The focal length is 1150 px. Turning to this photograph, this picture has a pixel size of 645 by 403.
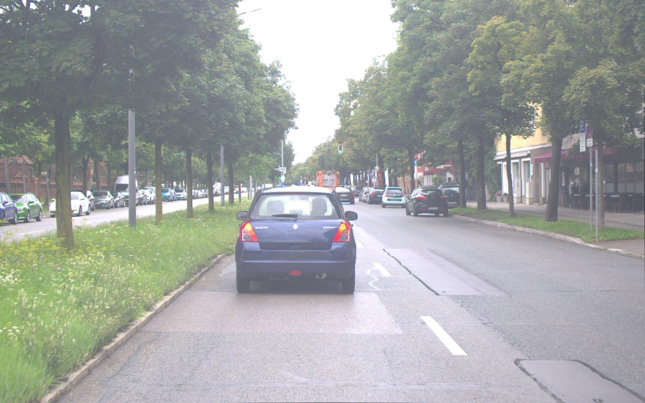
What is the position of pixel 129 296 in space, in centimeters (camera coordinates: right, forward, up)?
(-183, 1107, -95)

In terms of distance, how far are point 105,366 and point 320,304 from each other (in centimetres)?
566

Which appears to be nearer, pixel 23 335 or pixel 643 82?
pixel 23 335

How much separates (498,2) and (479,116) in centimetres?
470

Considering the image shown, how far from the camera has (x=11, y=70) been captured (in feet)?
74.3

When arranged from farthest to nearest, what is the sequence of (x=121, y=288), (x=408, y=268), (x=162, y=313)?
(x=408, y=268), (x=162, y=313), (x=121, y=288)

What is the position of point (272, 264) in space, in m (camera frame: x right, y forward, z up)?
(-0.63, 15.06, -0.87)

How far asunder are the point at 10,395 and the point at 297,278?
839cm

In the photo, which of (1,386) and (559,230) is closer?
(1,386)

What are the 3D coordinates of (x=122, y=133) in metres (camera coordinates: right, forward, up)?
(-5.94, 34.52, 1.89)

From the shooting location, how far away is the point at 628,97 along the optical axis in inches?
1238

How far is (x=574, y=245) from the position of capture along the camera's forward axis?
29369mm

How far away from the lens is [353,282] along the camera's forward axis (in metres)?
15.3

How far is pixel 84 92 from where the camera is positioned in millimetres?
19449

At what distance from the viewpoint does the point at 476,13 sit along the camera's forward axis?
4713 centimetres

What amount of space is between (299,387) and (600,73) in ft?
76.6

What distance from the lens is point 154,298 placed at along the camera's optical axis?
42.6 feet

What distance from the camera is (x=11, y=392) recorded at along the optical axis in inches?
271

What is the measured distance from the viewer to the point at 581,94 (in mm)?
31161

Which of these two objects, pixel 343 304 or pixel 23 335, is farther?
pixel 343 304

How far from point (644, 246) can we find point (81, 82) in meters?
14.5

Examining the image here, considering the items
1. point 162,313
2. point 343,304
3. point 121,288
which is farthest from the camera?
point 343,304

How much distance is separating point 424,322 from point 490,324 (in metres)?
0.73
